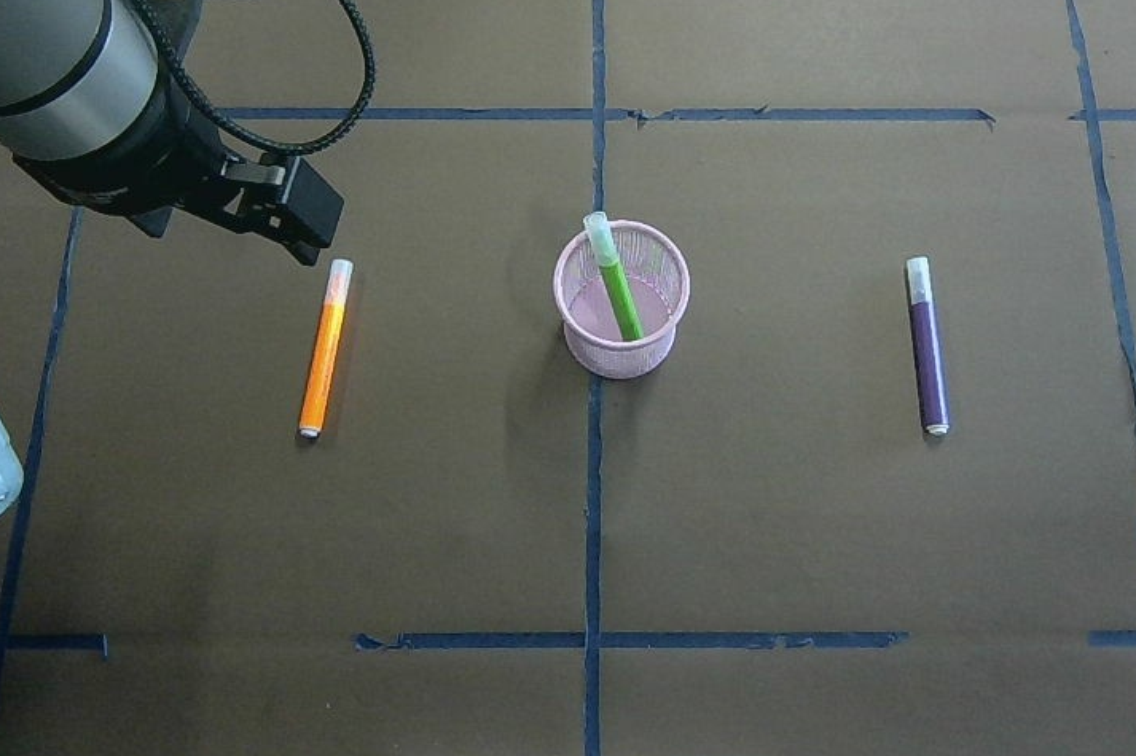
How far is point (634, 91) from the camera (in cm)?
90.7
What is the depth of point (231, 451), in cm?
79.6
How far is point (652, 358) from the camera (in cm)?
81.2
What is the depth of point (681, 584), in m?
0.768
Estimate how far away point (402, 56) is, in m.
0.917
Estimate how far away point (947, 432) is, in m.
0.810
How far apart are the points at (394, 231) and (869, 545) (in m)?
0.421
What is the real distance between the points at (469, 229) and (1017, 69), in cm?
46.7
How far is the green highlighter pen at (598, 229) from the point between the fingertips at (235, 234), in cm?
24.0
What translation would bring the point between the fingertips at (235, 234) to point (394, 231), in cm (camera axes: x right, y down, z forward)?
4.1, -0.5, 23.6
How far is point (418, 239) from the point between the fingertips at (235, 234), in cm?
24.3
